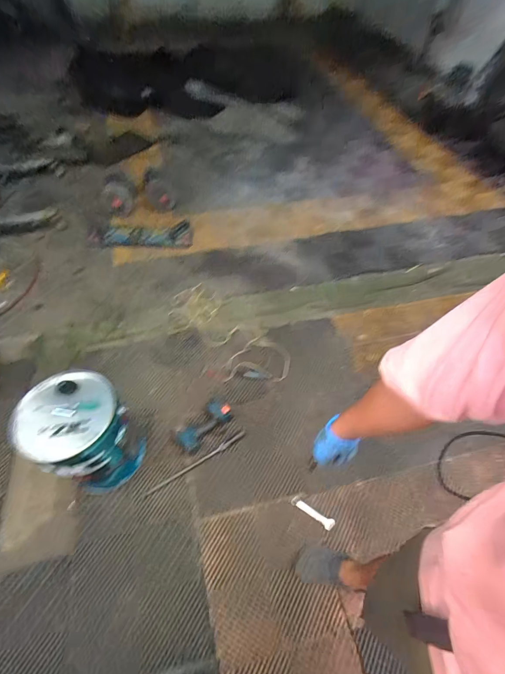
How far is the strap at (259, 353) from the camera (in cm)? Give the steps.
Opposite edges: (225, 363), (290, 362)
Actual size parallel to the image plane ≈ 30.3 cm
Apparent size = √((290 − 225)² + (363 − 362)²) = 65 px
Focal length ≈ 330 px
Depth = focal length × actual size ÷ apparent size = 330 × 30.3 ÷ 65 = 153.8 cm
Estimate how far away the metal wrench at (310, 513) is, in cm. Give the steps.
Opposite edges: (291, 500), (333, 527)
Actual size parallel to the image plane ≈ 18.5 cm
Apparent size = √((333 − 291)² + (527 − 500)²) = 50 px
Depth = focal length × actual size ÷ apparent size = 330 × 18.5 ÷ 50 = 122.1 cm
